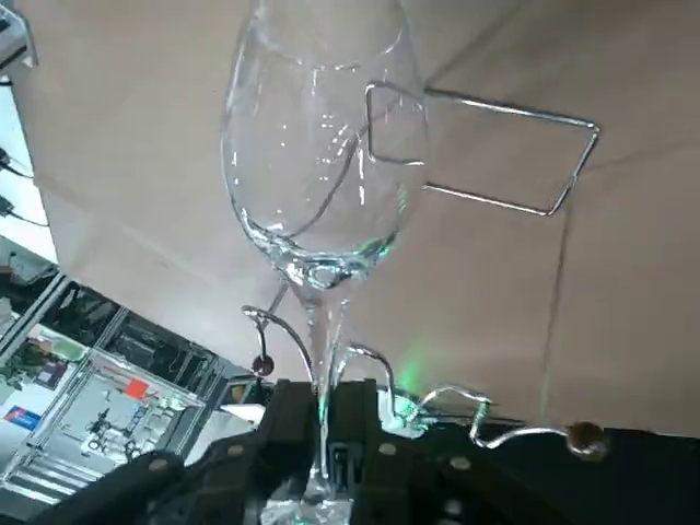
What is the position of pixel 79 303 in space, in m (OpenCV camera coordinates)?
(-2.794, 0.375, 4.278)

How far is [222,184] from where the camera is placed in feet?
2.025

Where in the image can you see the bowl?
[317,163]

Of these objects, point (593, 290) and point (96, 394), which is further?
point (96, 394)

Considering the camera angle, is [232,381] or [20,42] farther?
[232,381]

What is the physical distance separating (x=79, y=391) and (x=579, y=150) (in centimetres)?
541.4

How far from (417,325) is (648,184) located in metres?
0.473

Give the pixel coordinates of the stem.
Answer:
(324, 361)

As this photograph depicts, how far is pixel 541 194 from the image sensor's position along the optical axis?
0.419 meters

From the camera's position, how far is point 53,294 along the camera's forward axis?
141.6cm

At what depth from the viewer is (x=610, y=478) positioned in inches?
31.71

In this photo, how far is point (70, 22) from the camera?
45.3 centimetres

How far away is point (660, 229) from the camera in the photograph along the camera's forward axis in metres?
0.402

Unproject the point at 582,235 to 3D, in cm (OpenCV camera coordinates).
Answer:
(24.2, -3.3, 44.5)

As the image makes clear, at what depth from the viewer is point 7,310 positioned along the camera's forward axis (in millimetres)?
4245

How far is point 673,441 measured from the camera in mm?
786

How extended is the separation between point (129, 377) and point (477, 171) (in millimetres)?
5106

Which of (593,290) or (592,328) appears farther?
(592,328)

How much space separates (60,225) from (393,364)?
886 millimetres
